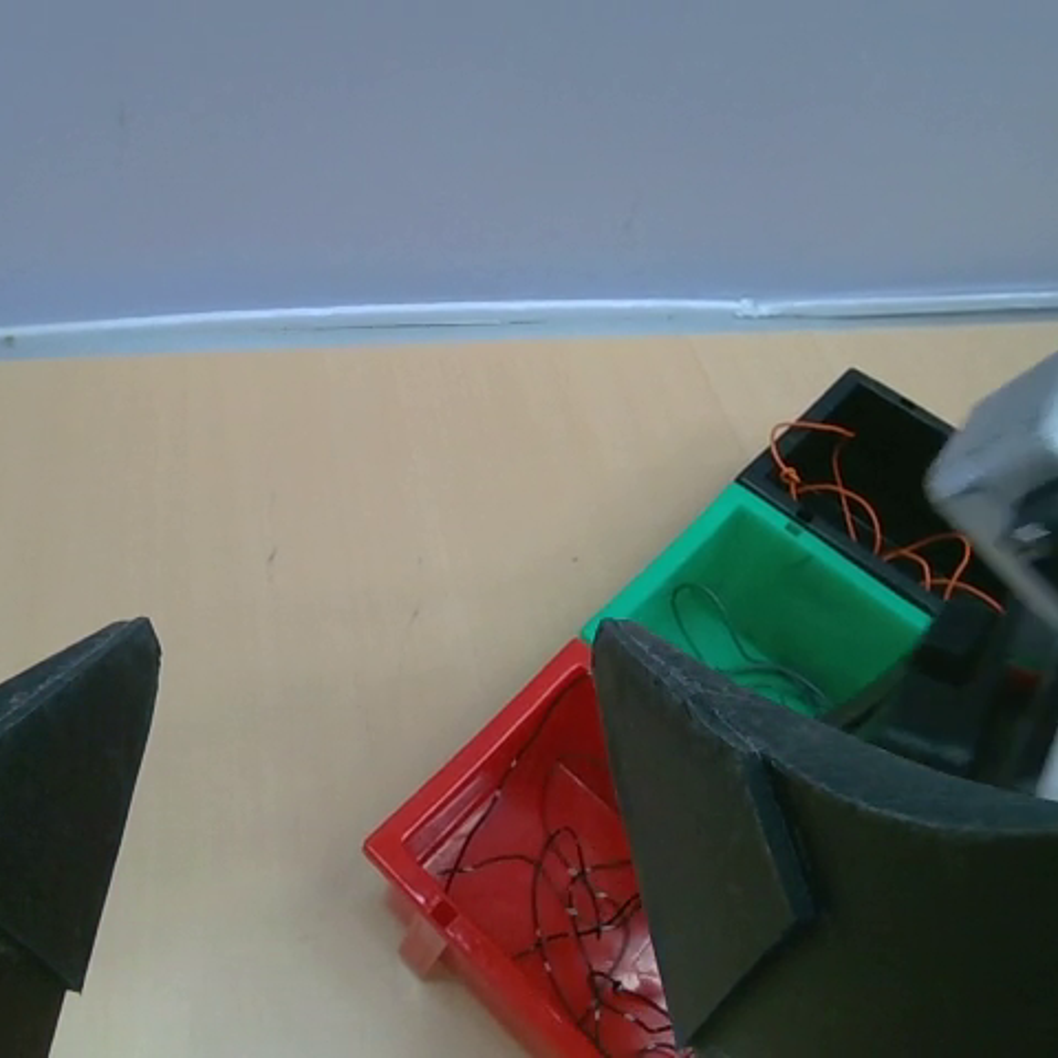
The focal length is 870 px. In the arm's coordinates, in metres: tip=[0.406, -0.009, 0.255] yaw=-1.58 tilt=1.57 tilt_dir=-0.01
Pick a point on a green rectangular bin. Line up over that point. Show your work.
Green rectangular bin: at (746, 574)
Where the gripper would land: (351, 968)
Gap right in the picture: about 0.181 m
Gap up in the picture: about 0.163 m
Picture right, in the arm's axes = (cos(yaw), sin(yaw)) = (cos(-1.58), sin(-1.58)) = (-0.009, -1.000)
Picture up, in the arm's axes = (-sin(yaw), cos(yaw)) = (1.000, -0.009)
Move = gap right * picture right + gap up * picture up = 0.181 * (-0.009, -1.000) + 0.163 * (1.000, -0.009) = (0.161, -0.182) m
Goal = tip + move = (0.406, -0.009) + (0.161, -0.182) = (0.567, -0.191) m
Length of the move = sqrt(0.161^2 + (-0.182)^2) = 0.243 m
Already lined up (within 0.02 m)? 0.243 >= 0.02, so no
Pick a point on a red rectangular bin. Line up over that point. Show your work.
Red rectangular bin: at (536, 920)
Where the gripper would land: (351, 968)
Gap right in the picture: about 0.075 m
Gap up in the picture: about 0.018 m
Picture right, in the arm's axes = (cos(yaw), sin(yaw)) = (cos(-1.58), sin(-1.58)) = (-0.009, -1.000)
Picture up, in the arm's axes = (-sin(yaw), cos(yaw)) = (1.000, -0.009)
Move = gap right * picture right + gap up * picture up = 0.075 * (-0.009, -1.000) + 0.018 * (1.000, -0.009) = (0.017, -0.075) m
Goal = tip + move = (0.406, -0.009) + (0.017, -0.075) = (0.423, -0.084) m
Length of the move = sqrt(0.017^2 + (-0.075)^2) = 0.077 m
Already lined up (within 0.02 m)? 0.077 >= 0.02, so no
